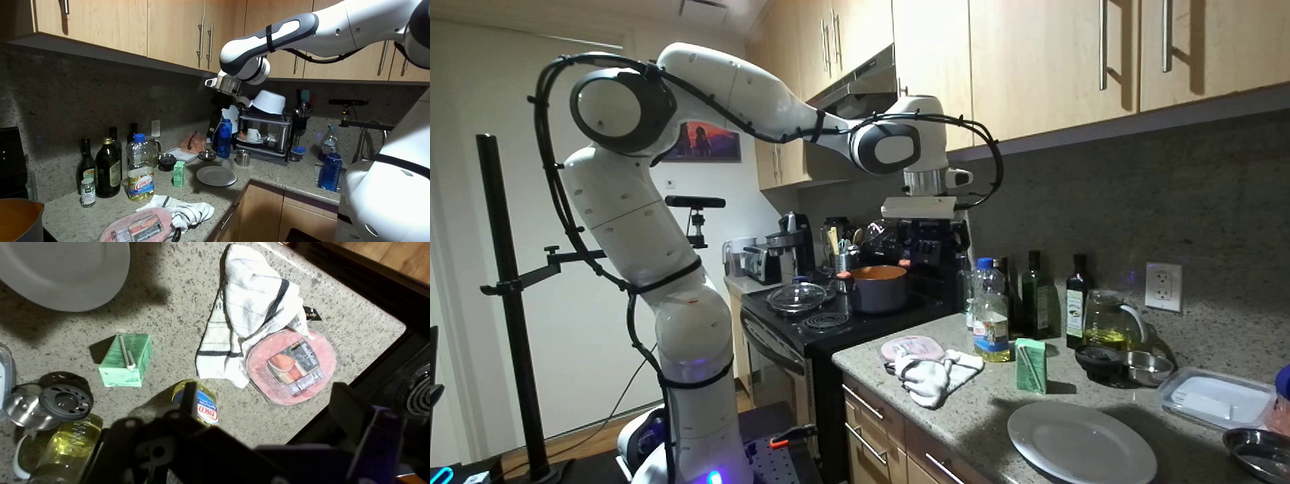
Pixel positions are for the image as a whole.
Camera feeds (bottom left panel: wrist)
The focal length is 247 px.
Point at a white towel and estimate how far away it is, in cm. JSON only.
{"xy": [255, 292], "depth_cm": 40.0}
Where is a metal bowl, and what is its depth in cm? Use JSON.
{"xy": [28, 407], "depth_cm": 51.8}
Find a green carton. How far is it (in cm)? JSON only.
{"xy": [125, 359], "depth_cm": 40.9}
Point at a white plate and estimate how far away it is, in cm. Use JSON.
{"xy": [67, 278], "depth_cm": 40.6}
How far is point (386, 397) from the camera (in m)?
0.55
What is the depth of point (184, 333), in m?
0.48
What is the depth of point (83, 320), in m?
0.46
